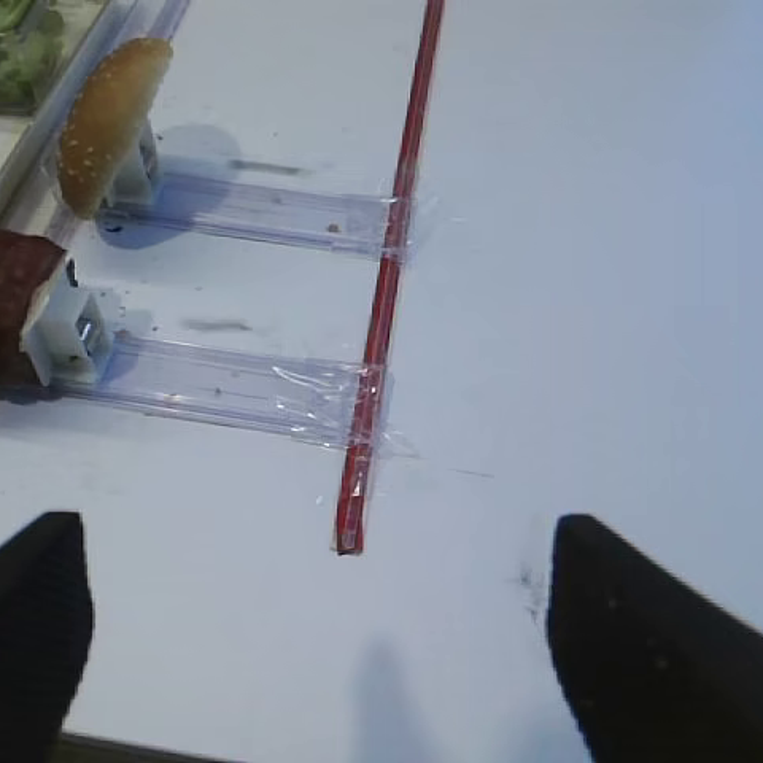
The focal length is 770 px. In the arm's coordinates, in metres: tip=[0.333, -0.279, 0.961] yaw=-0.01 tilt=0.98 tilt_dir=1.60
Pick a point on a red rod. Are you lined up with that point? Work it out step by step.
Red rod: pixel (360, 453)
Where the gripper would land if lowered vertically: (339, 748)
Gap right in the picture ≈ 0.009 m
Gap up in the picture ≈ 0.110 m
Picture right, in the arm's axes = (cos(yaw), sin(yaw)) = (cos(-0.01), sin(-0.01)) = (1.000, -0.010)
Picture up, in the arm's axes = (-sin(yaw), cos(yaw)) = (0.010, 1.000)
Move = gap right × picture right + gap up × picture up = 0.009 × (1.000, -0.010) + 0.110 × (0.010, 1.000) = (0.010, 0.110) m
Target = tip + move = (0.333, -0.279) + (0.010, 0.110) = (0.343, -0.169) m
Distance to move = √(0.010² + 0.110²) = 0.110 m
Lined up (within 0.02 m)? 0.110 ≥ 0.02, so no
